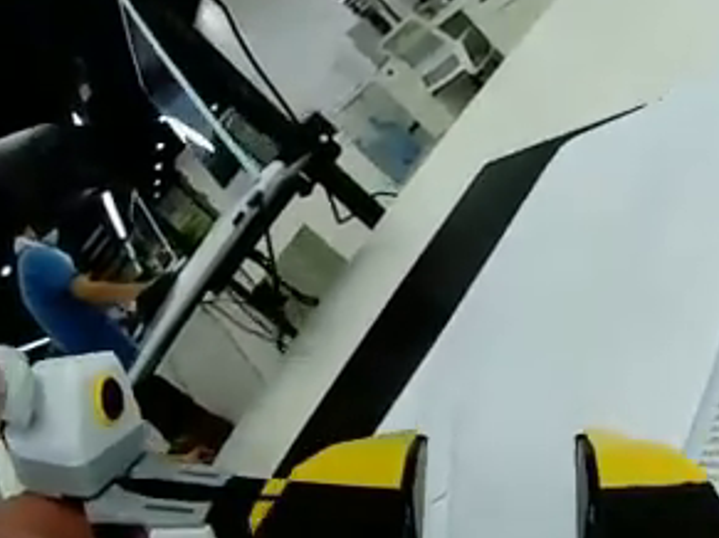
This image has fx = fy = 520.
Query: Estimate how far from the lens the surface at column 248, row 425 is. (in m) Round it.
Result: 0.49 metres
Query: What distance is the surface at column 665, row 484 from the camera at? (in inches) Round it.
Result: 3 inches
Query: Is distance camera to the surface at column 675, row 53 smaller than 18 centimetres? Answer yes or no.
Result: no
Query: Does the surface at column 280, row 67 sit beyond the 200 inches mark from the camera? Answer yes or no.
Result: no
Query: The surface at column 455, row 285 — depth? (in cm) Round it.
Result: 33 centimetres
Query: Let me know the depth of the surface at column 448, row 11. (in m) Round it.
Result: 2.93 metres
